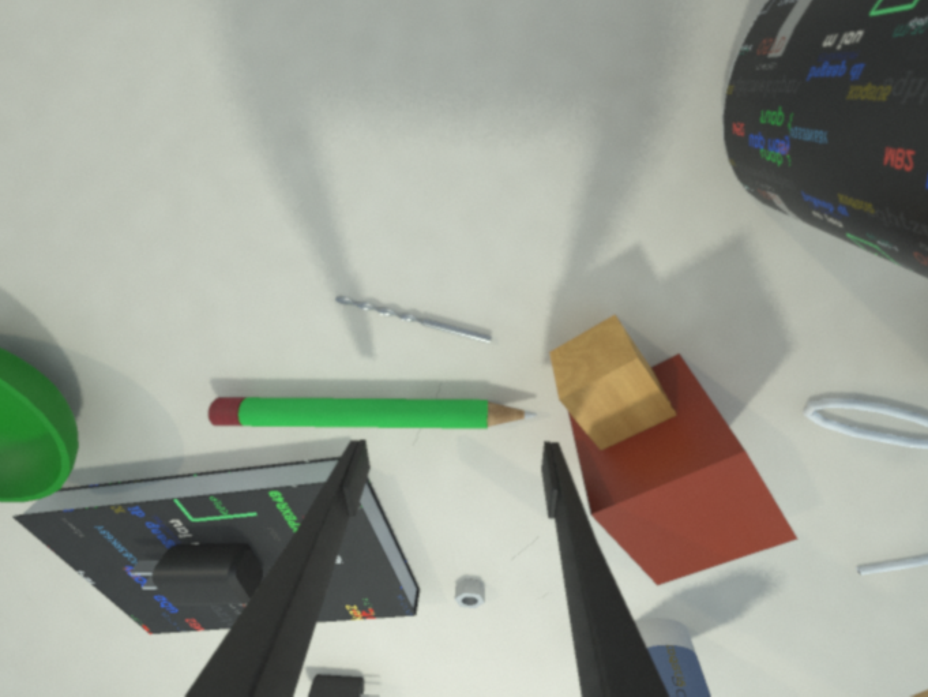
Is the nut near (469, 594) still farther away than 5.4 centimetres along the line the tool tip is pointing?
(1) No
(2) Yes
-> 1
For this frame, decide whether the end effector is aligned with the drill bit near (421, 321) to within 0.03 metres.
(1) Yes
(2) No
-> 2
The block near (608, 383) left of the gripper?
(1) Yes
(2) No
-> 2
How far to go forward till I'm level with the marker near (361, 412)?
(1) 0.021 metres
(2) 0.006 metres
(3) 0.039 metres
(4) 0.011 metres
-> 1
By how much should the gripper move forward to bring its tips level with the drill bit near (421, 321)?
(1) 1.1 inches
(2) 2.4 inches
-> 1
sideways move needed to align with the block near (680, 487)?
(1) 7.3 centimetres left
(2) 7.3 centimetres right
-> 2
